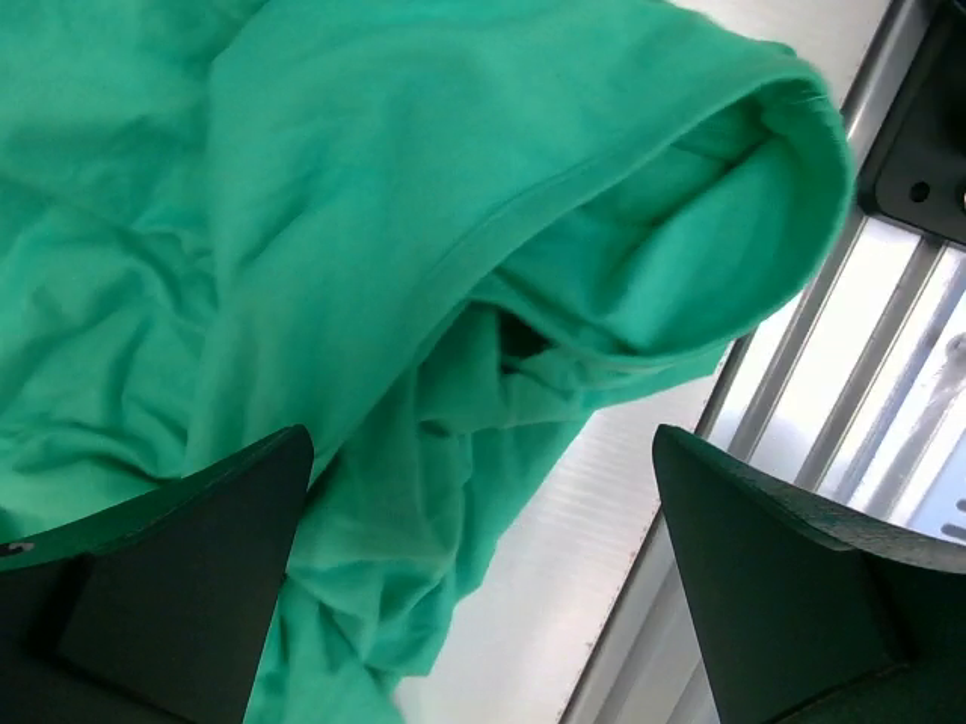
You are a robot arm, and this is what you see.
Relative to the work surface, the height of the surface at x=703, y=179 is 4 cm.
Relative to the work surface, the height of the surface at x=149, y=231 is 2 cm.
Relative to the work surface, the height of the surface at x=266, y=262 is 5 cm.
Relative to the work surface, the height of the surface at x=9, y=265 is 3 cm.
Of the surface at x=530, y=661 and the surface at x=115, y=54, the surface at x=530, y=661 is lower.
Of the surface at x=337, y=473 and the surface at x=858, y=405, the surface at x=337, y=473 is higher.
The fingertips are 6 cm off the work surface.
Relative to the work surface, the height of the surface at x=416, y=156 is 5 cm.
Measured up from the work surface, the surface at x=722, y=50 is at 5 cm.
